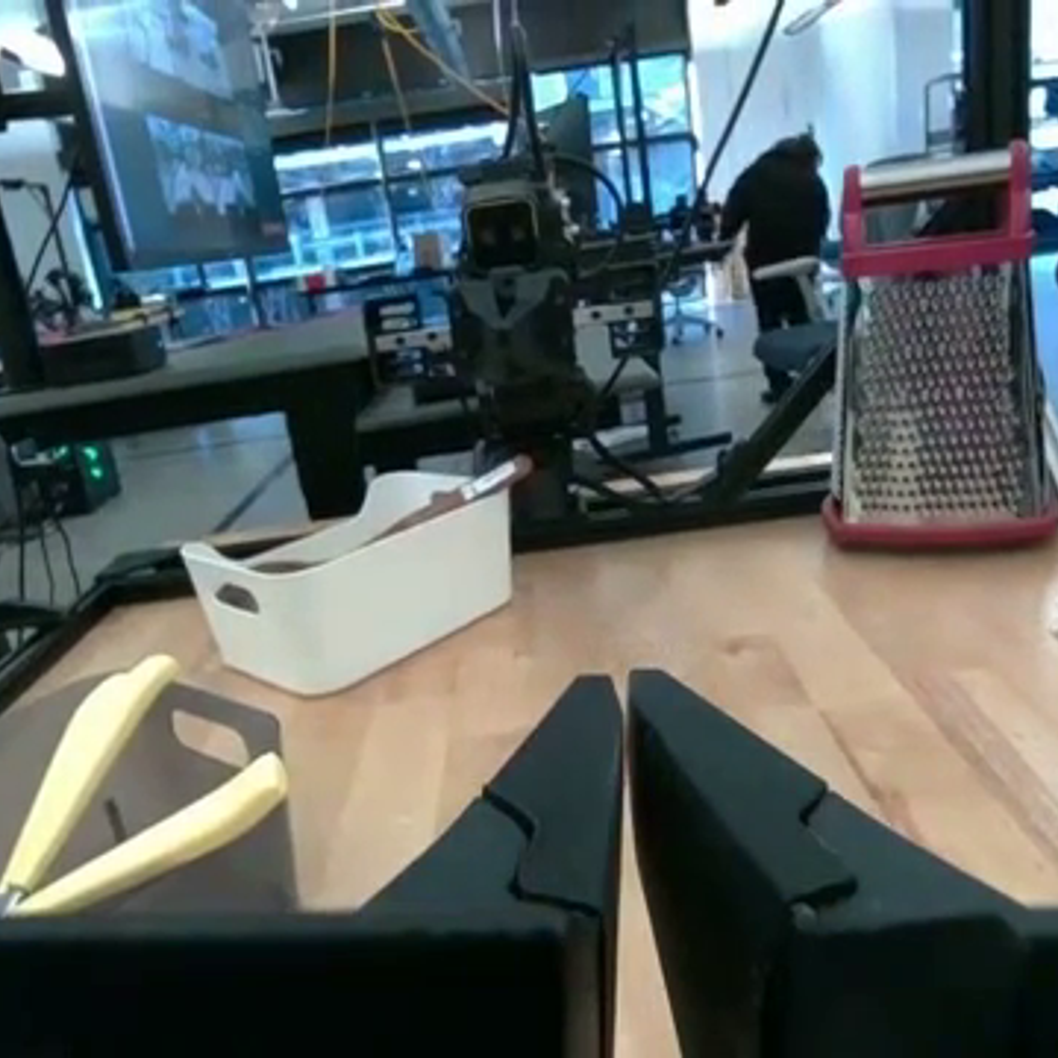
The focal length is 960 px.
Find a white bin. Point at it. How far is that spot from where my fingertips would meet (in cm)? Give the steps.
Where the fingertips would meet: at (610, 705), depth ≈ 11.0 cm
White bin: at (348, 615), depth ≈ 56.3 cm
Ahead = object depth - fingertip depth = 56.3 - 11.0 = 45.3 cm
Right of the fingertips ≈ -11.3 cm
Down from the fingertips ≈ 2.6 cm
Total distance = √(ahead² + right² + down²) = √(45.3² + (-11.3)² + 2.6²) = 46.8 cm
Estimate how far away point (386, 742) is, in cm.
50.5
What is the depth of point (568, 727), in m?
0.089
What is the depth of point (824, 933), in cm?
5.4
